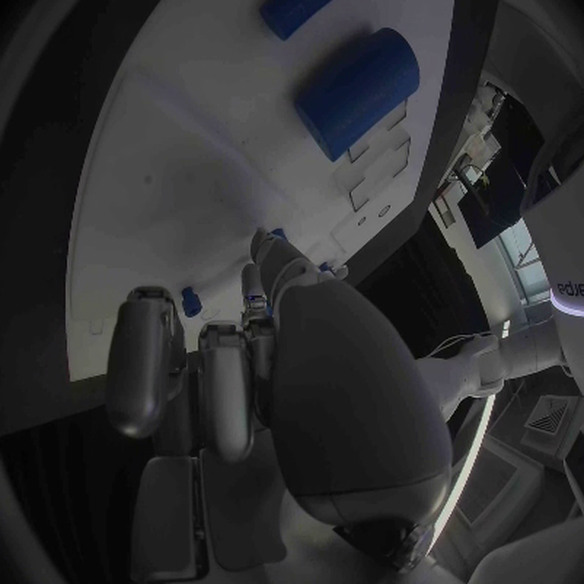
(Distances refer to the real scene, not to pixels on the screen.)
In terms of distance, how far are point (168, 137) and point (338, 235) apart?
0.682 feet

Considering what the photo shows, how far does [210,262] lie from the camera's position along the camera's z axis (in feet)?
0.42

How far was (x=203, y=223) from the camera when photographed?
0.336 ft

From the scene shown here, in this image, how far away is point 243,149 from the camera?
0.316 feet

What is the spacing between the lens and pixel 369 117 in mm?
81

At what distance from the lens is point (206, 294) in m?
0.15

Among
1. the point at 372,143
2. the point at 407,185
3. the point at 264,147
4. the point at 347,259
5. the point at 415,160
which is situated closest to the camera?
the point at 264,147

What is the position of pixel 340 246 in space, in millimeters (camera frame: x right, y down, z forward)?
(72, -54, 284)

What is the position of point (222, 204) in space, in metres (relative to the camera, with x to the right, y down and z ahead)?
(-0.039, -0.039, 0.102)

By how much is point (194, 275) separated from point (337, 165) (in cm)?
12.9

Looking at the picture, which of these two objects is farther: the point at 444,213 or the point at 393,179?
the point at 444,213

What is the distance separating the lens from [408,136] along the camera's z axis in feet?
0.41

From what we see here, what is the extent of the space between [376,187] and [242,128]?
5.30 inches

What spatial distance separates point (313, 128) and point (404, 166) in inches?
5.09

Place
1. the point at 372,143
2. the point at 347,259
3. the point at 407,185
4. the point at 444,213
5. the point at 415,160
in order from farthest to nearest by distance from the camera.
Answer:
the point at 444,213
the point at 347,259
the point at 407,185
the point at 415,160
the point at 372,143

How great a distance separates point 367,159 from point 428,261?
1652 mm

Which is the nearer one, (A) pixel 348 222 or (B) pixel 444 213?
(A) pixel 348 222

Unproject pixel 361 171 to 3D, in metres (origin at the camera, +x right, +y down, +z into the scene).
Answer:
(0.055, -0.079, 0.140)

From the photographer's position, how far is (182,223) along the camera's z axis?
94mm

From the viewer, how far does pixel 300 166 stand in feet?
0.42

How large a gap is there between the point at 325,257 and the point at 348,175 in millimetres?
143

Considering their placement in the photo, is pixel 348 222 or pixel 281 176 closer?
pixel 281 176

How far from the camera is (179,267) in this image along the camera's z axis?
0.11 meters
